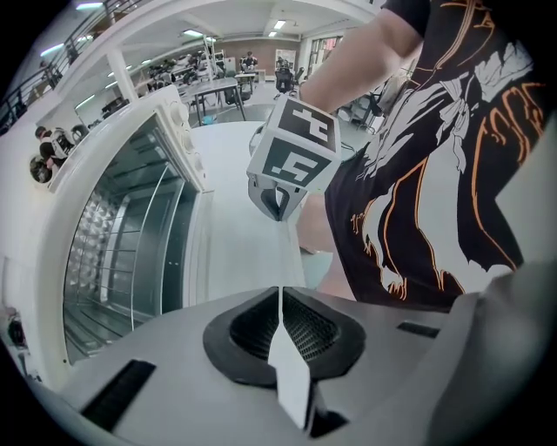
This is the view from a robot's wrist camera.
* **the spot at pixel (x=238, y=117) depth (from camera):** 2210 millimetres
* **the spot at pixel (x=280, y=227) distance from lens:** 319 millimetres
* **which nearer the spot at pixel (x=174, y=287) or the spot at pixel (x=178, y=217):** the spot at pixel (x=174, y=287)
* **the spot at pixel (x=169, y=223) camera depth:** 217 millimetres
* **the spot at pixel (x=162, y=219) camera distance:** 230 millimetres
* **the spot at pixel (x=343, y=199) camera range:** 261 millimetres
